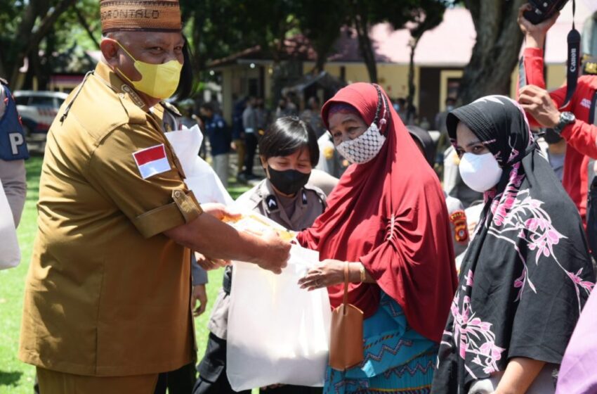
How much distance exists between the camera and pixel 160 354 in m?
2.87

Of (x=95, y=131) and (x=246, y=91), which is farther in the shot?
(x=246, y=91)

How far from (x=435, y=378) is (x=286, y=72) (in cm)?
2802

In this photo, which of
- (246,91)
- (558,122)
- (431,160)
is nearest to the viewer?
(558,122)

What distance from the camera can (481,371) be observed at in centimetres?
260

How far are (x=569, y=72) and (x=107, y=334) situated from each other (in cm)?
280

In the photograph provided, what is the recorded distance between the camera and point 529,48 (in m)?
4.23

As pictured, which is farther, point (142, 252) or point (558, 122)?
point (558, 122)

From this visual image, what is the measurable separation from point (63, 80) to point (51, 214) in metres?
44.3

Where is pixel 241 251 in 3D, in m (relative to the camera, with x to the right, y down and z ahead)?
(-0.21, 0.21, 2.93)

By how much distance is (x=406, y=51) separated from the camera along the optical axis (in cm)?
3550

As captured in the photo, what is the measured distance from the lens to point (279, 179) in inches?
155

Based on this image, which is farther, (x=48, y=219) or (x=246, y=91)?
(x=246, y=91)

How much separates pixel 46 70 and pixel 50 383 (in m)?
36.3

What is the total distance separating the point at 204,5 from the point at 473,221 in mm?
23359

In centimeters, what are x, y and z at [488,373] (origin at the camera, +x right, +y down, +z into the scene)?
(63, 59, 258)

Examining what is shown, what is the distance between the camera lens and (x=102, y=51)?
9.39ft

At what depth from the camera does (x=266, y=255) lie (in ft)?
9.98

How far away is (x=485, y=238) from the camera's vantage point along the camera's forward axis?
270 centimetres

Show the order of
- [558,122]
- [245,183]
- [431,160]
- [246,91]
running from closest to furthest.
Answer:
[558,122]
[431,160]
[245,183]
[246,91]

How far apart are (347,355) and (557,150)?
3288 millimetres

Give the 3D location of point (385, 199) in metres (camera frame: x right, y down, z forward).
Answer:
(0.36, 0.01, 3.19)

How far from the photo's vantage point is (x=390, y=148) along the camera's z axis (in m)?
3.28
